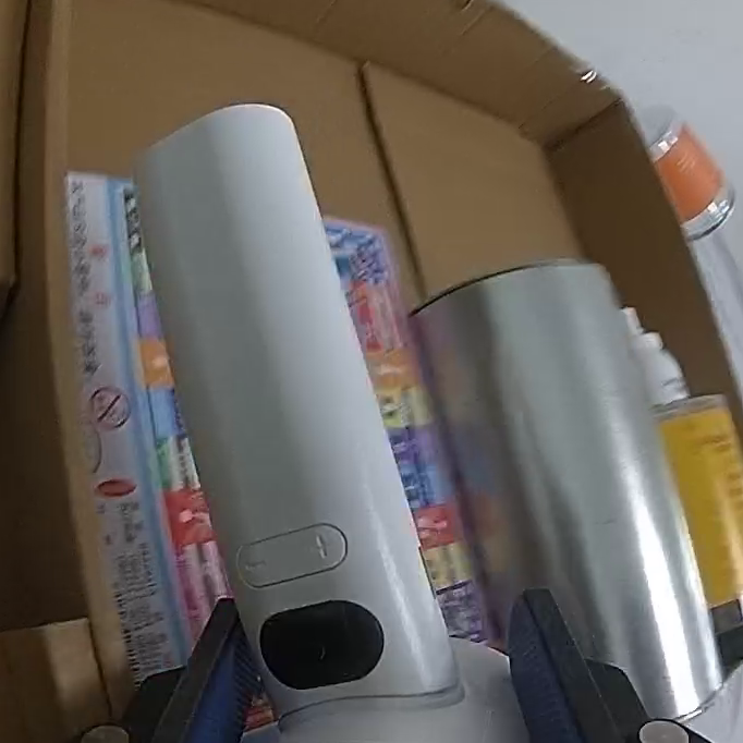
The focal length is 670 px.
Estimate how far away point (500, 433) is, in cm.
20.6
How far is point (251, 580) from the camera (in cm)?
10.1
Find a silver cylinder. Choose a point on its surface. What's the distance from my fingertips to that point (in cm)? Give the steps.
Where the fingertips would meet: pixel (382, 603), depth ~ 13.1 cm
Silver cylinder: pixel (537, 380), depth ~ 20.2 cm
Forward = object depth - fingertip depth = 20.2 - 13.1 = 7.1 cm
Right of the fingertips ~ 4.7 cm
Down from the fingertips ~ -4.9 cm
Total distance = sqrt(forward**2 + right**2 + down**2) = sqrt(7.1**2 + 4.7**2 + (-4.9)**2) = 9.8 cm
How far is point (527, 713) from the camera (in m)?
0.096
